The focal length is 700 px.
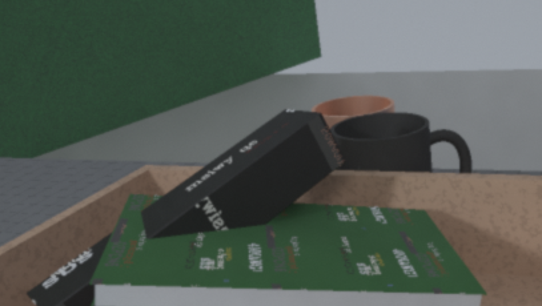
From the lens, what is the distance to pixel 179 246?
14.67 inches

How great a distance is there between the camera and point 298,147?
0.419m

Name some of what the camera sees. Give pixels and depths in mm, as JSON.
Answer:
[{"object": "book", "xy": [290, 265], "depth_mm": 358}]

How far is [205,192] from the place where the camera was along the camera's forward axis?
1.307ft

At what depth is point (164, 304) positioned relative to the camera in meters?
0.332

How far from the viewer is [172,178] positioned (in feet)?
1.871
